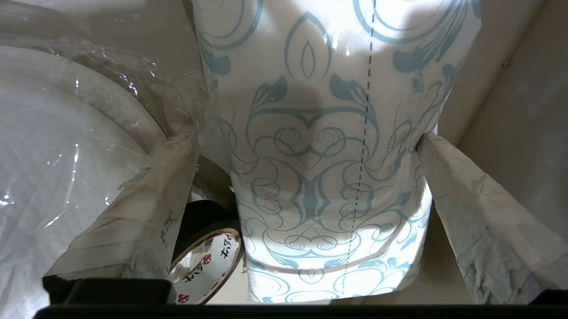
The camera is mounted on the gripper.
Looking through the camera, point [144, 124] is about 0.136 metres away.
